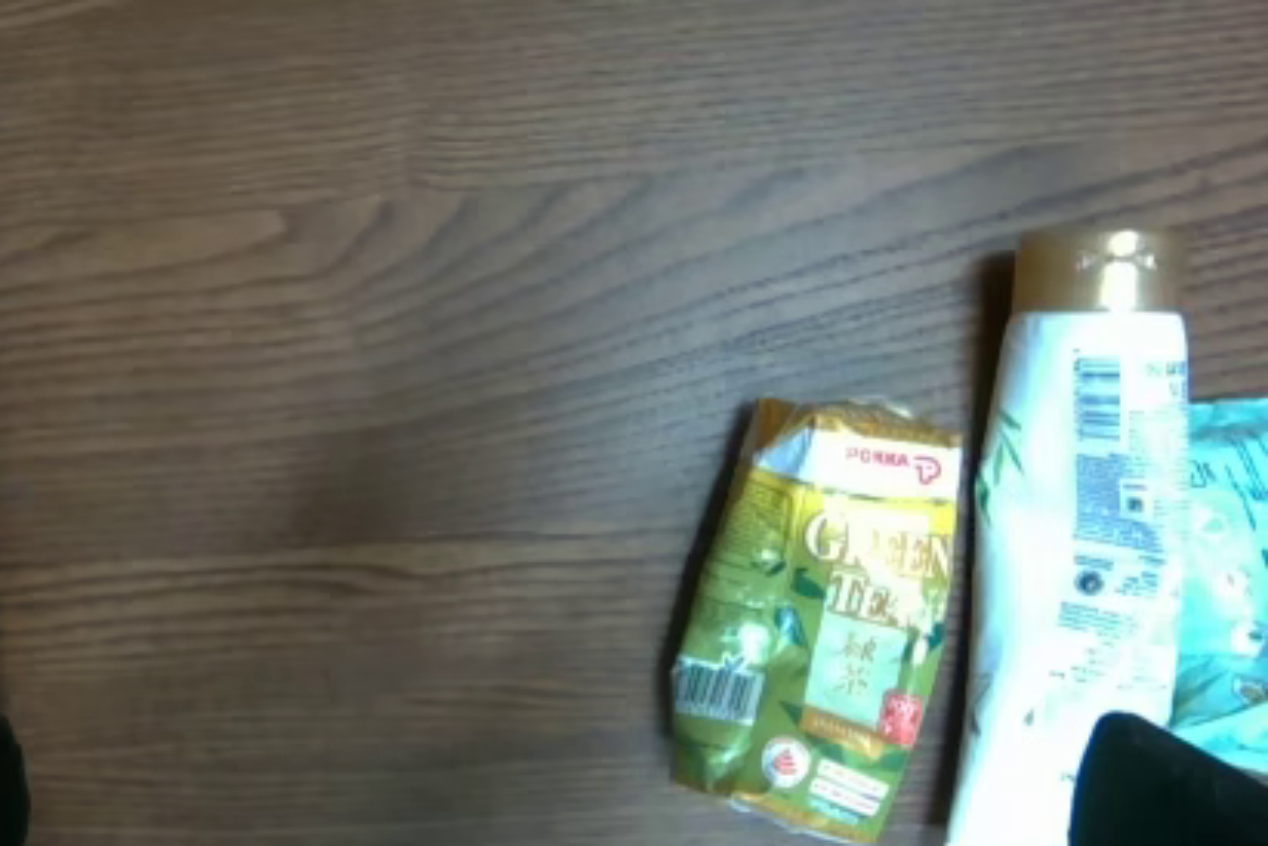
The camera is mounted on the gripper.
direction to move the white tube to reach the green packet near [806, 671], left or right: left
Toward the green packet, the white tube must move in the image in this vertical direction: down.
